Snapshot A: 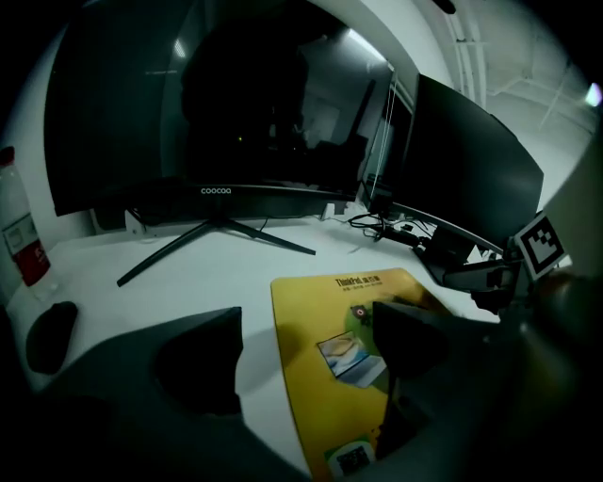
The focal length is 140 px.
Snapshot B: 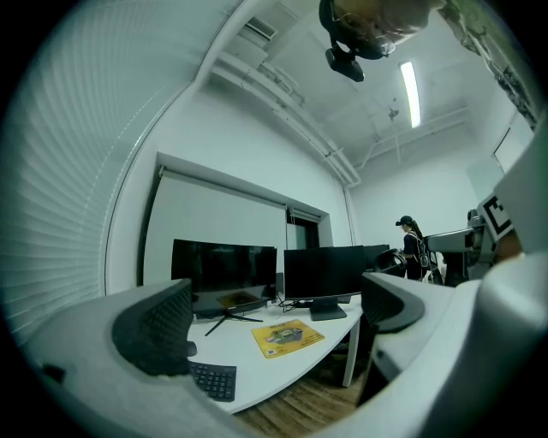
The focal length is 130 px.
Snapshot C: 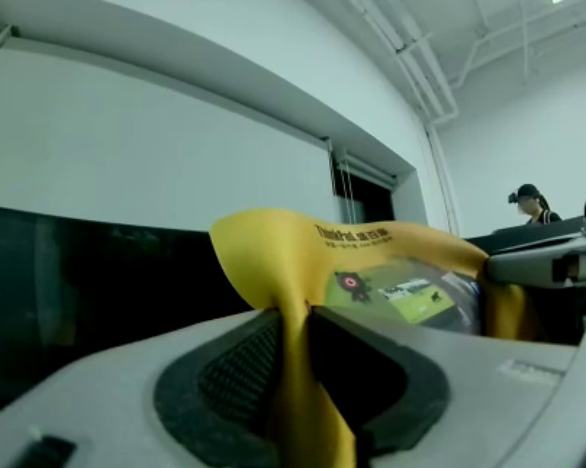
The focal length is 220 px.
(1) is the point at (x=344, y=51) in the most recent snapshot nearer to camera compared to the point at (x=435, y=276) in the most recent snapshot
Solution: No.
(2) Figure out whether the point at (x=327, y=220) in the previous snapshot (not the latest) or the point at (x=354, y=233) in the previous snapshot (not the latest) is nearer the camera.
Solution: The point at (x=327, y=220) in the previous snapshot (not the latest) sits closer.
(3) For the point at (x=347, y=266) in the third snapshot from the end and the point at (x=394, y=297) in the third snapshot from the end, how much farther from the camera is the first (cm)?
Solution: The gap is 6.2 cm.
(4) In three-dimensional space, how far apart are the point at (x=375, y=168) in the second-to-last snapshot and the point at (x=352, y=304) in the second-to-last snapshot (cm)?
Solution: Approximately 323.5 cm.
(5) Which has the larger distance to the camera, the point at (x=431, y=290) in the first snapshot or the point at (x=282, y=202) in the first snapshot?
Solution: It's the point at (x=282, y=202) in the first snapshot.
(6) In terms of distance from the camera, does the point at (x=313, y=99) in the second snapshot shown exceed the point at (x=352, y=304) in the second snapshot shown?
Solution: Yes.
